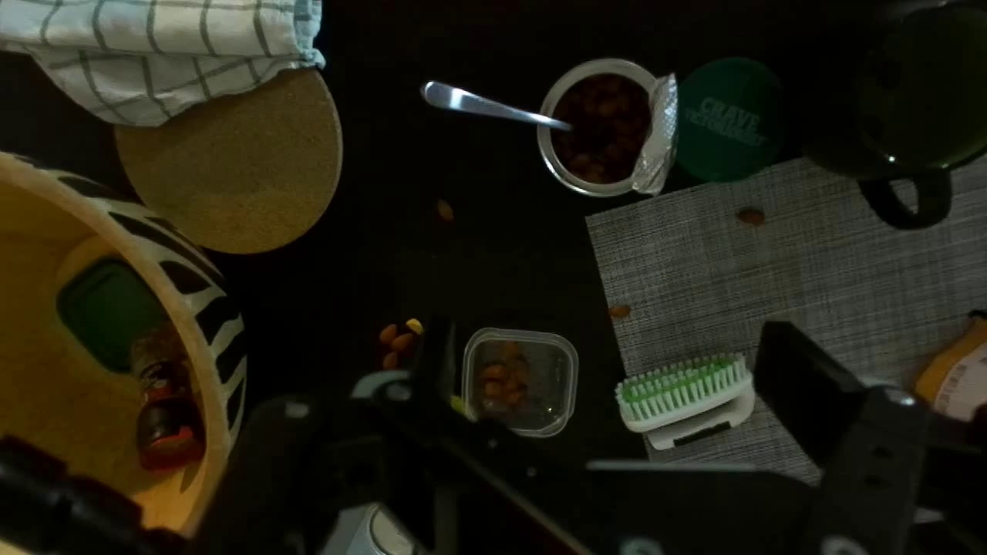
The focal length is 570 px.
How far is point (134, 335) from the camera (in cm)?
47.7
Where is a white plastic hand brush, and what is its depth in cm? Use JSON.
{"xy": [687, 399], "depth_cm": 43.3}
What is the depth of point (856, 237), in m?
0.423
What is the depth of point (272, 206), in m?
0.452
